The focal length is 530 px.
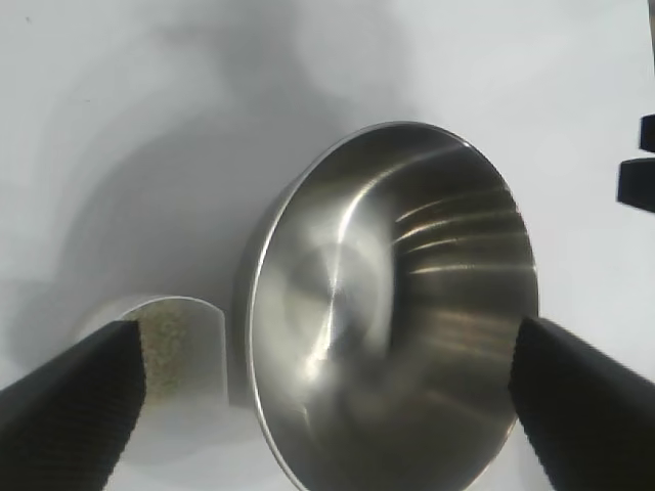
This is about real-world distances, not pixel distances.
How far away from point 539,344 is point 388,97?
32.1 centimetres

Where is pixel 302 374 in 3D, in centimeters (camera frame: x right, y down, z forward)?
(-2.1, 9.4, 35.0)

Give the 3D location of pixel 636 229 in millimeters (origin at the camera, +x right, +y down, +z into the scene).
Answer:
(338, -3, 596)

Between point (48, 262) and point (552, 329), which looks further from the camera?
point (48, 262)

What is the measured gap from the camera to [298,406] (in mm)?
336

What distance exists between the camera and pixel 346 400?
347 millimetres

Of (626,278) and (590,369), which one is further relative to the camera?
(626,278)

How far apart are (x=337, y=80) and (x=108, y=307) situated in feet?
0.708

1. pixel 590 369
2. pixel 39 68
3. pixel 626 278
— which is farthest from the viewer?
pixel 626 278

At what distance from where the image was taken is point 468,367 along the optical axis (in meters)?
0.344

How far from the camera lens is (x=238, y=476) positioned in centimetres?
34.2

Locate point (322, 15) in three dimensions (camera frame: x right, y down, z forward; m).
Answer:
(-0.008, -0.154, 0.377)

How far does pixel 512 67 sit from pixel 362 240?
9.17 inches

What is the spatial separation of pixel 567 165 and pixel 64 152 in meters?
0.447

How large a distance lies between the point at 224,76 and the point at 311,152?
7.7 centimetres

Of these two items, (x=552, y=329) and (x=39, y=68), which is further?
(x=39, y=68)

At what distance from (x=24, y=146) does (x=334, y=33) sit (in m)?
0.216

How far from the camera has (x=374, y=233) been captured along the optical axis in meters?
0.368

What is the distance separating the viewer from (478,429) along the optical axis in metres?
0.312

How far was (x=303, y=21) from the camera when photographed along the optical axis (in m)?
0.370

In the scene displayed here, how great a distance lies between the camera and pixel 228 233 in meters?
0.341

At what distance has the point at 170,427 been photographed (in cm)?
31.5

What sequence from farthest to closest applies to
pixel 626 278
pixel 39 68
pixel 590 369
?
1. pixel 626 278
2. pixel 39 68
3. pixel 590 369
